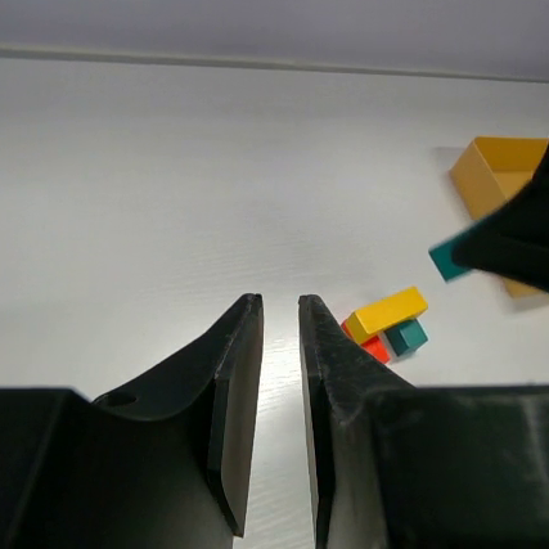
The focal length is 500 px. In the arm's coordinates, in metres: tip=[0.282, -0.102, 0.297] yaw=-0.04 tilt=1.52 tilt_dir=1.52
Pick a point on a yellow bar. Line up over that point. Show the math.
Yellow bar: pixel (369, 320)
Spot straight below the gripper: (184, 486)
Error right in the picture ≈ 0.138 m
Error up in the picture ≈ 0.132 m
Picture right, in the arm's axes = (cos(yaw), sin(yaw)) = (cos(-0.04), sin(-0.04)) = (0.999, -0.040)
Picture up, in the arm's axes = (-sin(yaw), cos(yaw)) = (0.040, 0.999)
Move = error right * picture right + error up * picture up = 0.138 * (0.999, -0.040) + 0.132 * (0.040, 0.999) = (0.143, 0.126) m
Target = tip + move = (0.282, -0.102) + (0.143, 0.126) = (0.425, 0.024) m
Length of the move = sqrt(0.143^2 + 0.126^2) = 0.191 m
Already lined up (within 0.02 m)? 0.191 >= 0.02, so no
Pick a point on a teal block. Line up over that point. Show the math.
Teal block: pixel (406, 336)
Spot straight below the gripper: (184, 486)
Error right in the picture ≈ 0.186 m
Error up in the picture ≈ 0.135 m
Picture right, in the arm's axes = (cos(yaw), sin(yaw)) = (cos(-0.04), sin(-0.04)) = (0.999, -0.040)
Picture up, in the arm's axes = (-sin(yaw), cos(yaw)) = (0.040, 0.999)
Move = error right * picture right + error up * picture up = 0.186 * (0.999, -0.040) + 0.135 * (0.040, 0.999) = (0.191, 0.127) m
Target = tip + move = (0.282, -0.102) + (0.191, 0.127) = (0.473, 0.025) m
Length of the move = sqrt(0.191^2 + 0.127^2) = 0.229 m
Already lined up (within 0.02 m)? 0.229 >= 0.02, so no
